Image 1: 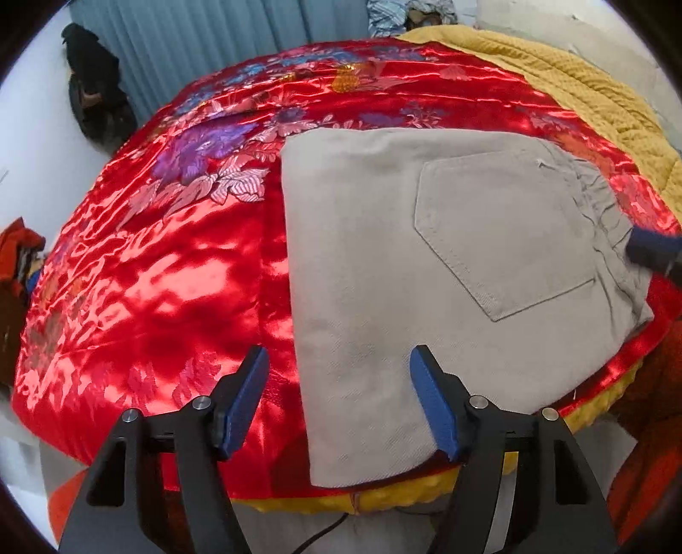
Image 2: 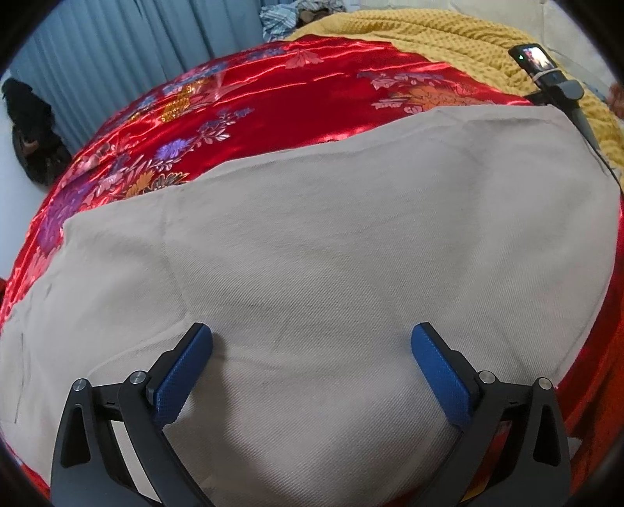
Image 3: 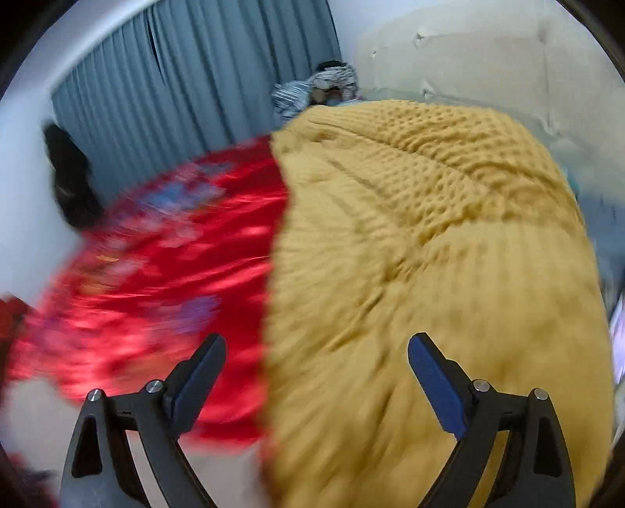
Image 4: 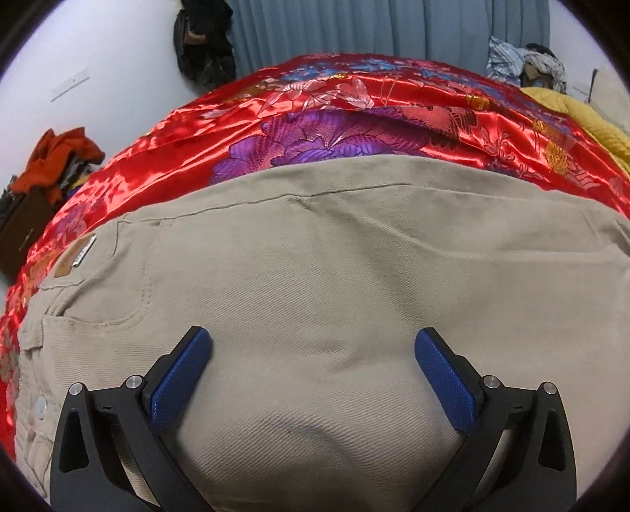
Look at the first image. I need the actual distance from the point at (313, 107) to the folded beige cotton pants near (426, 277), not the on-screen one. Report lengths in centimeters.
35.1

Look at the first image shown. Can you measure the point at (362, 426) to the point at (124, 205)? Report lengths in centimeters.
43.1

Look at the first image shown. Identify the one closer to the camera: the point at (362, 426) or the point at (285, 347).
point at (362, 426)

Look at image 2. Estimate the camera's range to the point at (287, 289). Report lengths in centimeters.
9.9

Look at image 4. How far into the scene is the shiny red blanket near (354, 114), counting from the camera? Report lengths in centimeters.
17.0

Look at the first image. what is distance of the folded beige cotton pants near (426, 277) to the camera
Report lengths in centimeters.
14.2

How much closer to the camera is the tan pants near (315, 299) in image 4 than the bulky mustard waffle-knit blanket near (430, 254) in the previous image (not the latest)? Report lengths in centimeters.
13.9

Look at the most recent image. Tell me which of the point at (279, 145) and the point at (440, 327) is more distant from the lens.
point at (279, 145)

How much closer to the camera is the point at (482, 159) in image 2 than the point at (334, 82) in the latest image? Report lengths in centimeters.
14.3

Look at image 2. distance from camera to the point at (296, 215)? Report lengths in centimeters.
11.8

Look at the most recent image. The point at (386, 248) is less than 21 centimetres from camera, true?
yes

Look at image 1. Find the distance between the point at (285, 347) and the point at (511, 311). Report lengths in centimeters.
13.0

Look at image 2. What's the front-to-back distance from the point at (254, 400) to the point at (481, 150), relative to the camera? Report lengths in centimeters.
3.6

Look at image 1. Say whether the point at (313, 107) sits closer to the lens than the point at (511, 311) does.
no

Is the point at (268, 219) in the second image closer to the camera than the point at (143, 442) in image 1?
no

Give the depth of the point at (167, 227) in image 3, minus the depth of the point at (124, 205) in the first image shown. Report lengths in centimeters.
23.4

